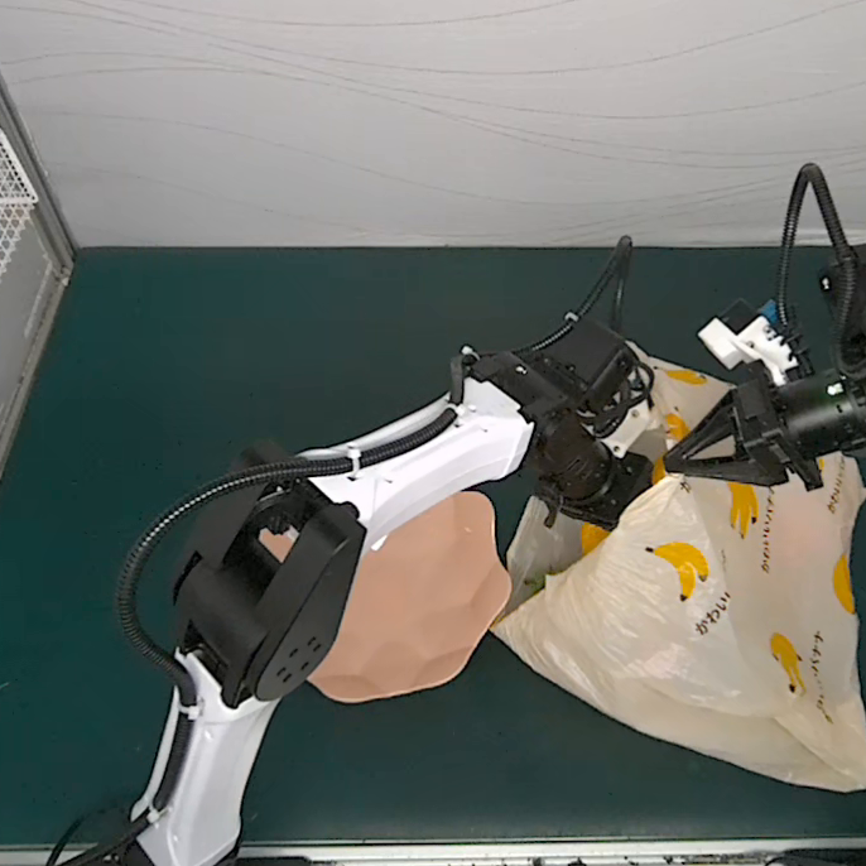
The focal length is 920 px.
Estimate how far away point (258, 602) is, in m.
0.531
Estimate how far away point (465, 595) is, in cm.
89.9
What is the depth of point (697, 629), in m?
0.715
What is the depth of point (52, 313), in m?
1.210
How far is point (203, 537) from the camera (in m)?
0.548
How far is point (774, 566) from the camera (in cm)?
82.9
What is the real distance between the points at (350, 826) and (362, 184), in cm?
74.5
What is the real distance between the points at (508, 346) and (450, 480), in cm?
15.6
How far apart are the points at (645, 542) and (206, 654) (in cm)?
33.7
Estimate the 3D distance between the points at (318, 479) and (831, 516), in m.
0.548
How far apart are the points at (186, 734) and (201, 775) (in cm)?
3.6
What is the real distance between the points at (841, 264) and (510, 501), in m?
0.419
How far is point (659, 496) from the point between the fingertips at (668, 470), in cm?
2.4
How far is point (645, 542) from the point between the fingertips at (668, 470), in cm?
5.9
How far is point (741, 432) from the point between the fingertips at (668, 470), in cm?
9.1
